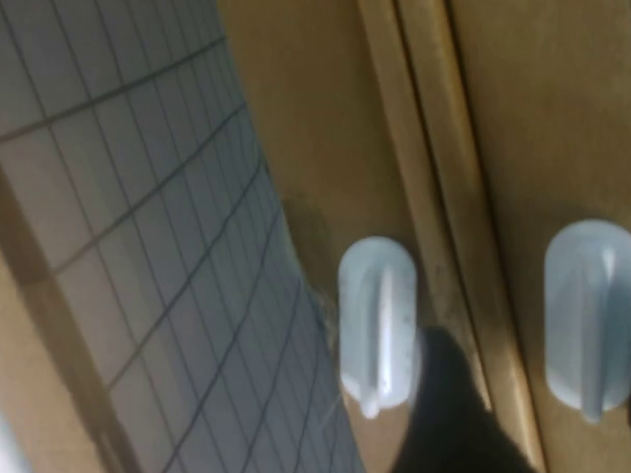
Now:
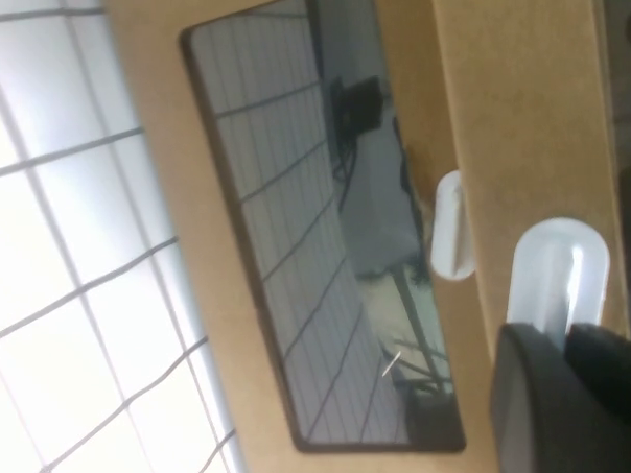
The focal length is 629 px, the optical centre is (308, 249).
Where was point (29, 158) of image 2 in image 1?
out of view
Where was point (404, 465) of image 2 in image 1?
out of view
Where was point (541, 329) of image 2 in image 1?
moved
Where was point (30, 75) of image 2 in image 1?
out of view
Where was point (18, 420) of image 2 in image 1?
out of view
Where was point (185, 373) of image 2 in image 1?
out of view
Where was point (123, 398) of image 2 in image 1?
out of view
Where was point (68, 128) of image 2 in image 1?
out of view
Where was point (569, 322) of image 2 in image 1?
moved
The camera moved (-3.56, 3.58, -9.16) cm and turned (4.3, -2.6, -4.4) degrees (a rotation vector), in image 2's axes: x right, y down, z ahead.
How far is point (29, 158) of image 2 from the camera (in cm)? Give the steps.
In image 1: out of view, so can't triangulate
Estimated depth ≈ 22.9 cm
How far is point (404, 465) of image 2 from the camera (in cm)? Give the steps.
In image 1: out of view, so can't triangulate
Estimated depth ≈ 26.0 cm
